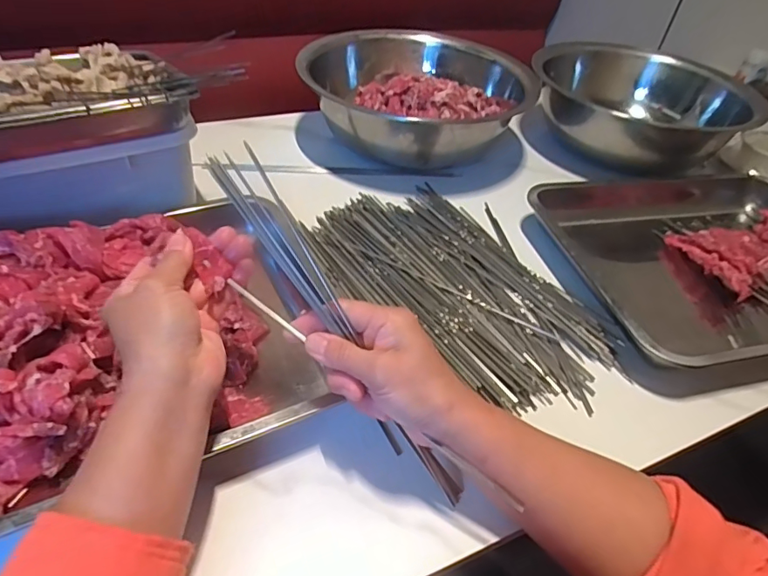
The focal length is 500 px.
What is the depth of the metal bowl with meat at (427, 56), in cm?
77.5
